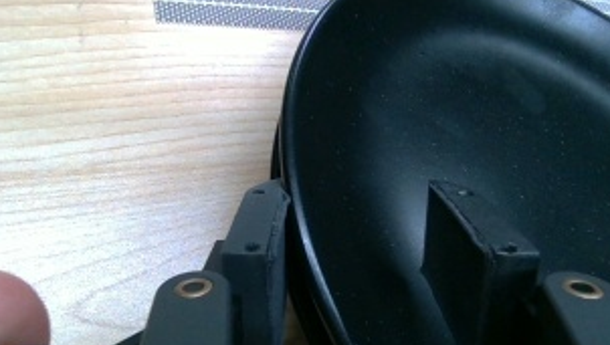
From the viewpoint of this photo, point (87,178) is 13.6 cm away.
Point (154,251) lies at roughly 13.1 cm from the camera.
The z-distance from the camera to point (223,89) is 17.0 cm.
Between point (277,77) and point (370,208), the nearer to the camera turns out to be point (370,208).
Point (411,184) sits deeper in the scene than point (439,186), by 4.7 cm.
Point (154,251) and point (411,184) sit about 8.3 cm from each other.
